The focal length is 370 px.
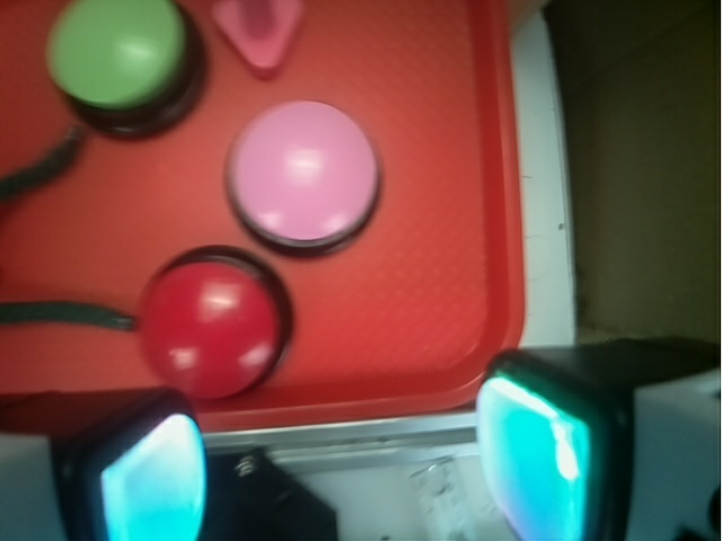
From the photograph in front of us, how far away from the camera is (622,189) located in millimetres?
209

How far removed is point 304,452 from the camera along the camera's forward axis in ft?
0.700

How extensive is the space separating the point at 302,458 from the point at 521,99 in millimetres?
257

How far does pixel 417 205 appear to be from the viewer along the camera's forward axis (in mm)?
219

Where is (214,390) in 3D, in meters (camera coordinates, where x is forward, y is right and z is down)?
(0.190, -0.066, 0.059)

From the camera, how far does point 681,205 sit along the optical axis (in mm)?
173

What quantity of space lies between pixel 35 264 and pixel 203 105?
13.5 centimetres

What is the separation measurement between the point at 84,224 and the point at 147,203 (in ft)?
0.128

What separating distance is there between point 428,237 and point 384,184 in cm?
4.1

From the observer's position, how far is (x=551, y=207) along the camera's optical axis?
0.232 metres

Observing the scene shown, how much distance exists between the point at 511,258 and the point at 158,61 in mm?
216

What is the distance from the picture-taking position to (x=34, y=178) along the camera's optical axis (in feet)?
0.654

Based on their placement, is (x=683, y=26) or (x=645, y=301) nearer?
(x=683, y=26)

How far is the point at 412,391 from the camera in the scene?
8.46 inches

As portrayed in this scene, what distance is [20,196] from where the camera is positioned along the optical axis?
0.667ft

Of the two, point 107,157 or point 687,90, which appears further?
point 107,157

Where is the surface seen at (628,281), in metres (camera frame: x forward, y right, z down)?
(0.210, 0.169, 0.003)

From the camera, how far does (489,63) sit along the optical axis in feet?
0.693

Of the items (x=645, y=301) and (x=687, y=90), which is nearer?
(x=687, y=90)

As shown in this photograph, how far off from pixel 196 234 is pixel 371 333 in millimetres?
116

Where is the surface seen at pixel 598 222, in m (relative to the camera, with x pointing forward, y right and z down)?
(0.226, 0.161, -0.034)
